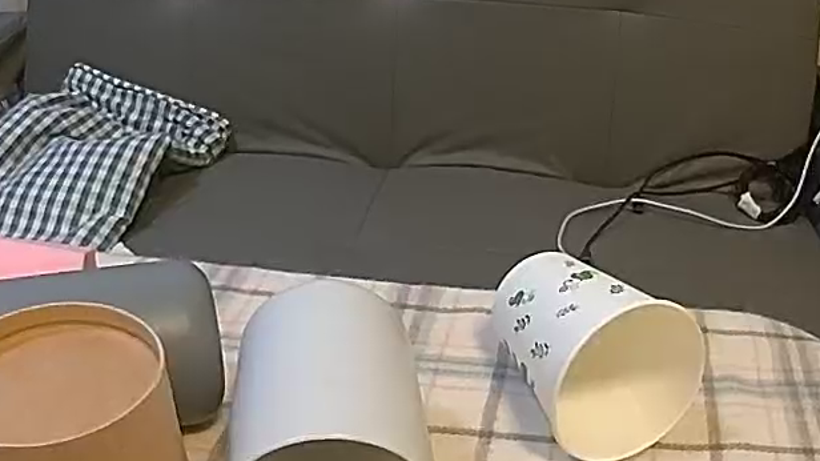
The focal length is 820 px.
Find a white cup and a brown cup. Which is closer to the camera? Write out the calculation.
White cup: at (615, 361), depth: about 33.2 cm
Brown cup: at (52, 403), depth: about 22.6 cm
Comparison: 22.6 < 33.2
Closer: brown cup
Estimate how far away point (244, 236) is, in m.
0.93
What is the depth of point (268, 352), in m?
0.29
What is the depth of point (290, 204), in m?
1.00
